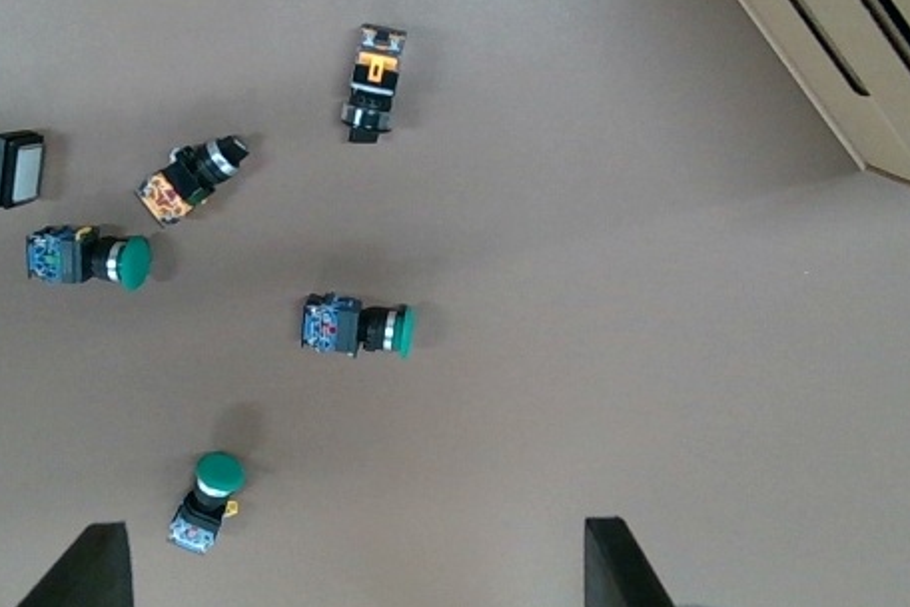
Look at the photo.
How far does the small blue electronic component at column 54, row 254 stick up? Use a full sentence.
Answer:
The small blue electronic component at column 54, row 254 stands 3.2 cm high.
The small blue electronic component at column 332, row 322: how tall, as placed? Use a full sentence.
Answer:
The small blue electronic component at column 332, row 322 stands 3.0 cm high.
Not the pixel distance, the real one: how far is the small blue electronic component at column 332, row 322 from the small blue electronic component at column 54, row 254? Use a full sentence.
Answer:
The small blue electronic component at column 54, row 254 lies at a distance from the small blue electronic component at column 332, row 322 of about 19.9 cm.
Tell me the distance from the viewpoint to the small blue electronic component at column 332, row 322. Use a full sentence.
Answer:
The camera depth at the small blue electronic component at column 332, row 322 is 54.9 cm.
